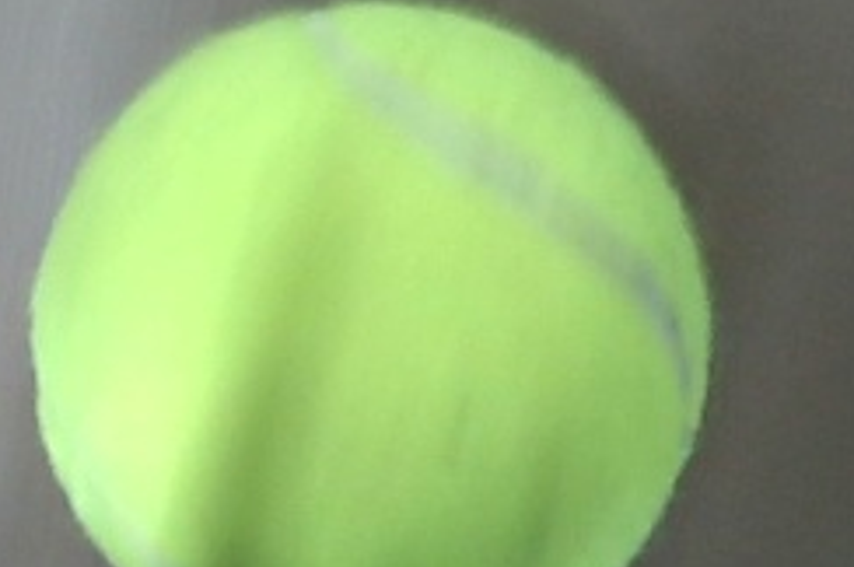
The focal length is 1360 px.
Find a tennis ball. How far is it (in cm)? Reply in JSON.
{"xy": [372, 316], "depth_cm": 12.9}
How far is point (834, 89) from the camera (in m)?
0.158
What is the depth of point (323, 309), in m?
0.129
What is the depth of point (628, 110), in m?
0.159
